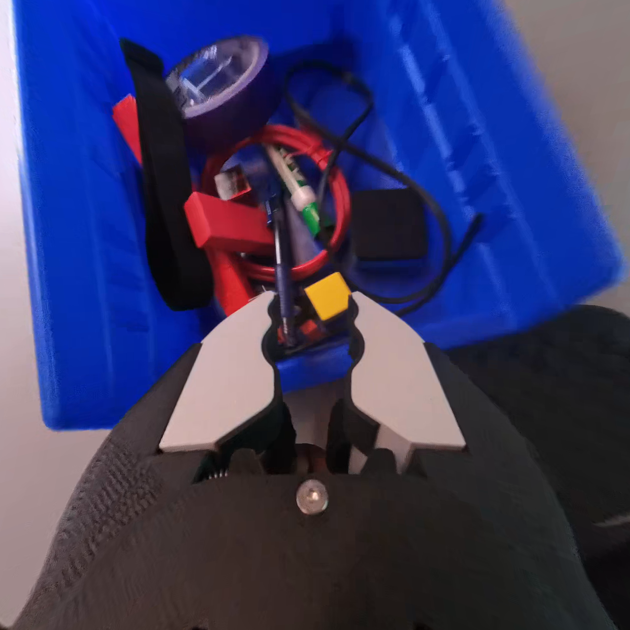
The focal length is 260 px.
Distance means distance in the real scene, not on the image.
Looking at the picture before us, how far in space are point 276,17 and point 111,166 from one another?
0.185 metres

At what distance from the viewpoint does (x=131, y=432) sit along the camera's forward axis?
0.212ft

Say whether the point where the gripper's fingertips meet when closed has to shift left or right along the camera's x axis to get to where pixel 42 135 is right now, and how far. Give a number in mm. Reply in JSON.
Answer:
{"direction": "left", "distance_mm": 123}

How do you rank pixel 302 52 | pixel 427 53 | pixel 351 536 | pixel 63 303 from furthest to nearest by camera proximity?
pixel 302 52 > pixel 427 53 > pixel 63 303 > pixel 351 536

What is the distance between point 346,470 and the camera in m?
0.178

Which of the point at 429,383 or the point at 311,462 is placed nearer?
the point at 429,383

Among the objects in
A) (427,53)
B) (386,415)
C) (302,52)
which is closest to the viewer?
(386,415)

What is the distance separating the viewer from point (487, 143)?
0.424 feet

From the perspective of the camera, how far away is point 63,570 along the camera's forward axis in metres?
0.044

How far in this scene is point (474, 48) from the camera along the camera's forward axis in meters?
0.124

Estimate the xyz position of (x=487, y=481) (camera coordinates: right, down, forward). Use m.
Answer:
(0.036, 0.035, 0.055)

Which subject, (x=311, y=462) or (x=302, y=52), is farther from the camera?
(x=302, y=52)

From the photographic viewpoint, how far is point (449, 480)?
2.17 inches

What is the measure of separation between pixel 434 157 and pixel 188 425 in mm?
194

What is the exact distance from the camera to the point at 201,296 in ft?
0.523

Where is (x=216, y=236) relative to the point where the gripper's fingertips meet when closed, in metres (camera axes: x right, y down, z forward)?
(-0.057, -0.036, 0.011)

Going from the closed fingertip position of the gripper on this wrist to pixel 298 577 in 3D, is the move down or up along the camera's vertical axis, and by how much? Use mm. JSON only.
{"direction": "down", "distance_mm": 50}

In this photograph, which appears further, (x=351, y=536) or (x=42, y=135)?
(x=42, y=135)

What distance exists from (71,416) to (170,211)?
0.368 ft

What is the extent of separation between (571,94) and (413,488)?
0.334 meters

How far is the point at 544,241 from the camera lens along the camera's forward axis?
11.4 centimetres

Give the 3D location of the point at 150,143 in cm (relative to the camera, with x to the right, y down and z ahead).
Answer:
(-9.6, -10.1, 15.5)

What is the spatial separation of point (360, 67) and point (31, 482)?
1.382ft

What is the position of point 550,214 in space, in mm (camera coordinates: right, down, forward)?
(98, -42, 110)

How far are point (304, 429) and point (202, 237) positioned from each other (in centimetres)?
14.4

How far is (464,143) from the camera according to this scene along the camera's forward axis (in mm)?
143

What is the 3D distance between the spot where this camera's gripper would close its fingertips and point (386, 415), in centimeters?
8.6
